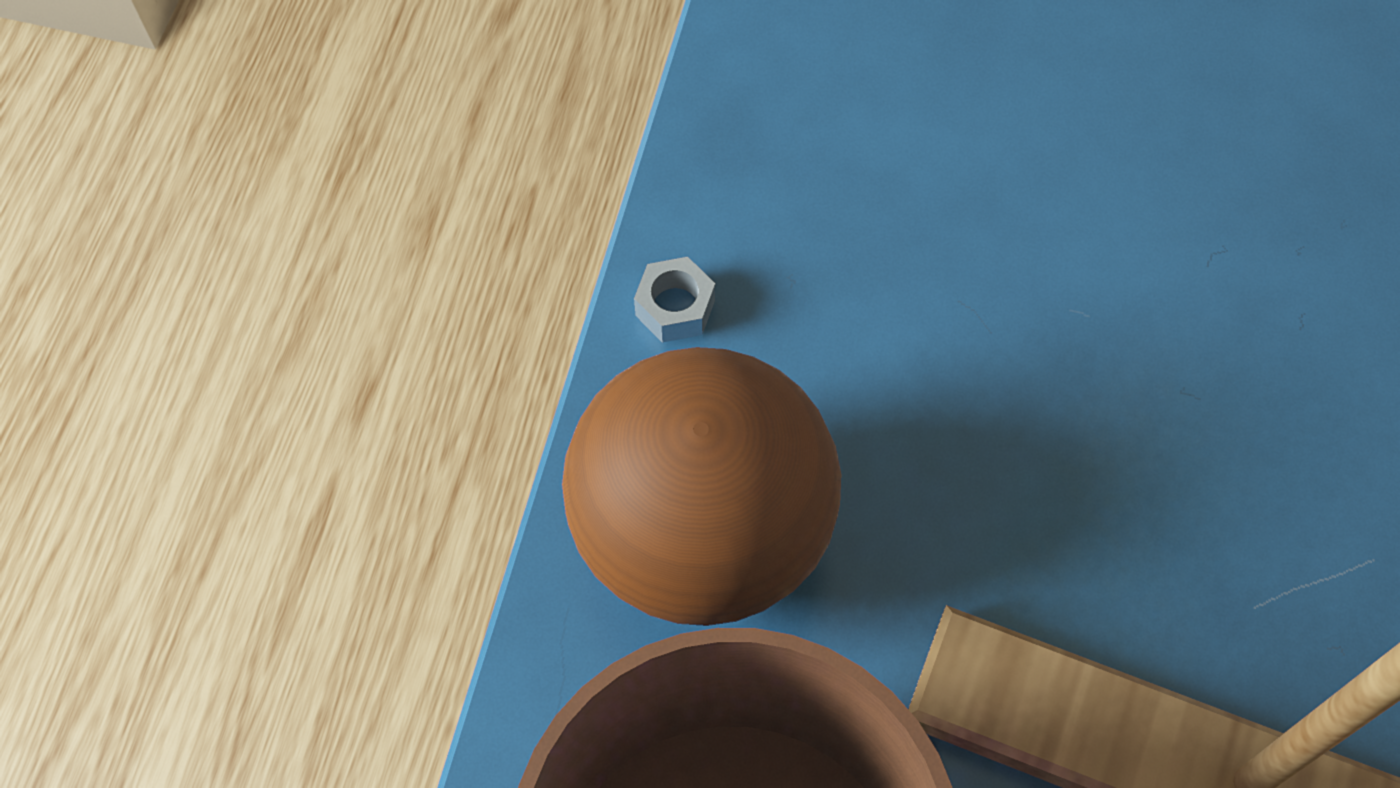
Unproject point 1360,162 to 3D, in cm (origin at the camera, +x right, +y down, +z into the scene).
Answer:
(18.9, -6.6, 48.1)

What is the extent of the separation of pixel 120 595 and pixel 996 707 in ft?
3.33

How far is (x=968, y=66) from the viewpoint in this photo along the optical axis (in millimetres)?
496

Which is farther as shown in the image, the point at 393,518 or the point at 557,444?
the point at 393,518

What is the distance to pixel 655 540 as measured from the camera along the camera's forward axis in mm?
374

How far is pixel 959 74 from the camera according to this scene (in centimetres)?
49.5

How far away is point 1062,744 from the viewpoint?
399 mm

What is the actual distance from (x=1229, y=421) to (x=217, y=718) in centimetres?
96.0

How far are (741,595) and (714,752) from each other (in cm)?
4.7

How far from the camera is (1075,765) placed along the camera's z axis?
0.40 m

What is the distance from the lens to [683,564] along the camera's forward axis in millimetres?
375

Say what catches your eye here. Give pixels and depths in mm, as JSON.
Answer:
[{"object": "ball", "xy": [701, 486], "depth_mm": 371}]

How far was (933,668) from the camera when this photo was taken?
40.7cm

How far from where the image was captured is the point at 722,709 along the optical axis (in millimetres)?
394

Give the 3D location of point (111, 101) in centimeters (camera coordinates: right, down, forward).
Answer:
(-51.3, -25.5, 146.8)

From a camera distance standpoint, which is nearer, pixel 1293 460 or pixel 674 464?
pixel 674 464

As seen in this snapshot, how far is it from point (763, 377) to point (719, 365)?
11 mm

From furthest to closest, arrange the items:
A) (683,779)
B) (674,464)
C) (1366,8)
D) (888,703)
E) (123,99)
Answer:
(123,99) → (1366,8) → (683,779) → (674,464) → (888,703)
